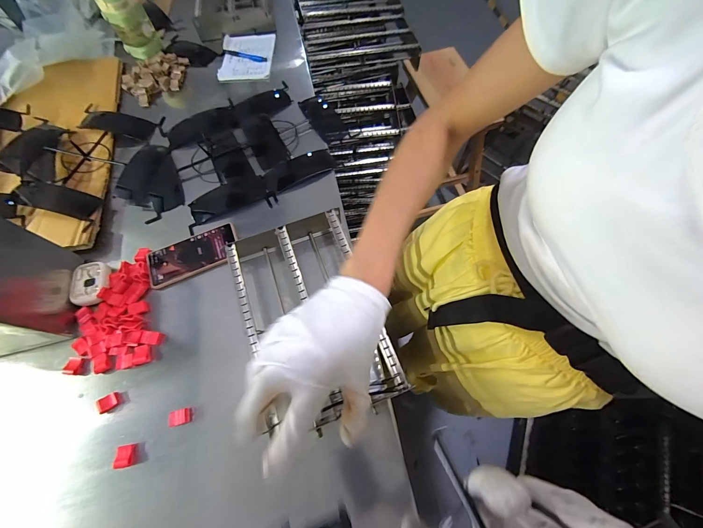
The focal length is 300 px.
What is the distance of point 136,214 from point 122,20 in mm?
515

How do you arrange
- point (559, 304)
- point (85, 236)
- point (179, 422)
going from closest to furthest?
point (559, 304)
point (179, 422)
point (85, 236)

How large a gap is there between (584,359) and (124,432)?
60.9cm

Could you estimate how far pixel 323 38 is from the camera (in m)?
0.862

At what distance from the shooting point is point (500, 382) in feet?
1.264

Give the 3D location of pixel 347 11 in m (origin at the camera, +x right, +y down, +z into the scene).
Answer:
(-0.011, -0.772, 0.918)

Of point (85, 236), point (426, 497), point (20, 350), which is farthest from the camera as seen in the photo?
point (426, 497)

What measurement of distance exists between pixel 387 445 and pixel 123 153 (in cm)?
89.4

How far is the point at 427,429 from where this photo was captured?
3.790ft

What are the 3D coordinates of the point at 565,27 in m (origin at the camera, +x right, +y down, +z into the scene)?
(0.142, -0.156, 0.199)

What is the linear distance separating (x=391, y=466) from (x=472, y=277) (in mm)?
468

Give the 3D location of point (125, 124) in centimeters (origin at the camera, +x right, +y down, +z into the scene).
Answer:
(-53.3, -33.0, 70.8)

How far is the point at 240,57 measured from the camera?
2.561 feet

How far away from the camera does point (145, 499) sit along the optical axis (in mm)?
411

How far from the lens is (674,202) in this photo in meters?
0.143

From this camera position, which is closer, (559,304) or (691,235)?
(691,235)

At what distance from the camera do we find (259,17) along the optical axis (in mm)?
801

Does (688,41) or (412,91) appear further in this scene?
(412,91)

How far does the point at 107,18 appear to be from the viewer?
2.385 ft

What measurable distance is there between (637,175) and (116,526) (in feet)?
2.145

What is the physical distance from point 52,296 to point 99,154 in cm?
32.4

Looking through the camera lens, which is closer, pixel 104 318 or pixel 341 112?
pixel 104 318

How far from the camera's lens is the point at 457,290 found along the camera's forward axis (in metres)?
0.392
